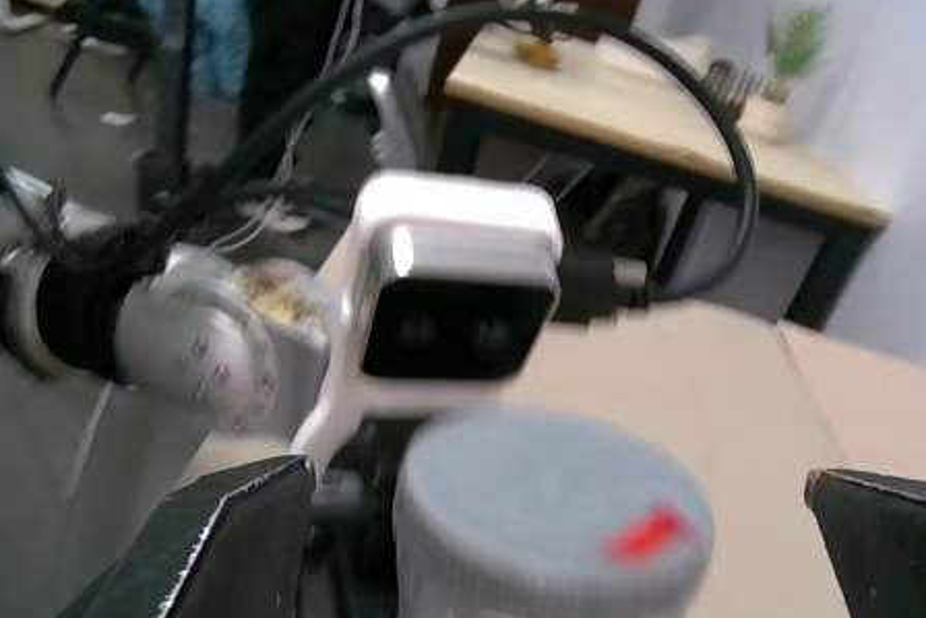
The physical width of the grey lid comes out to 0.046 m.
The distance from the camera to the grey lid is 0.116 m.
